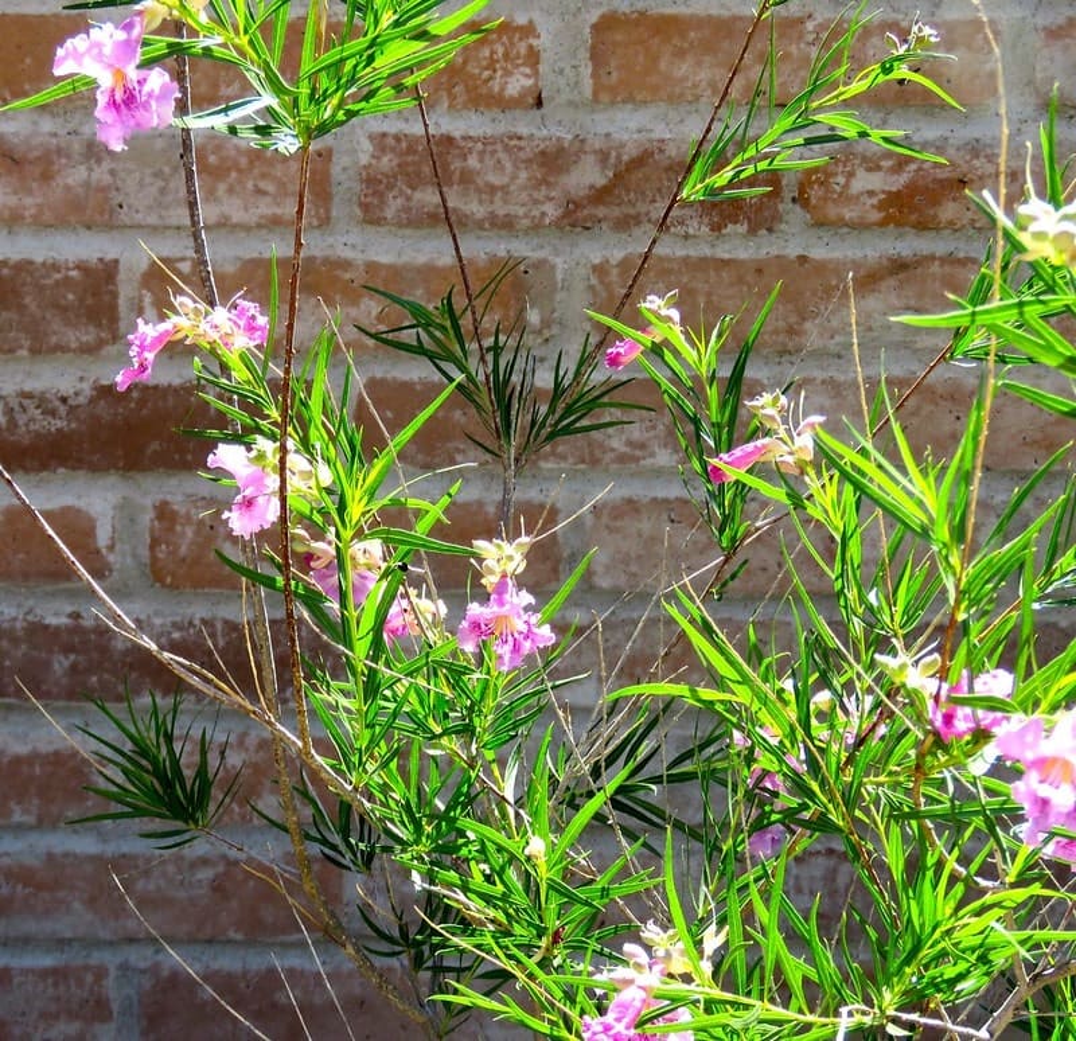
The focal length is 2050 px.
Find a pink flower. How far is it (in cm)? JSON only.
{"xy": [197, 331], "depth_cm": 93.0}
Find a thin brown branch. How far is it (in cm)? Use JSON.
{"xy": [283, 451], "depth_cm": 83.7}
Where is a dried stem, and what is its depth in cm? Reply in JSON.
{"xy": [214, 301], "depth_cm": 96.8}
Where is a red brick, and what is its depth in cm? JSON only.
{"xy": [361, 300], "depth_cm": 132.4}
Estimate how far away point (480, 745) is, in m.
0.960
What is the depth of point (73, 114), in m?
1.313
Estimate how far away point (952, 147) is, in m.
1.307
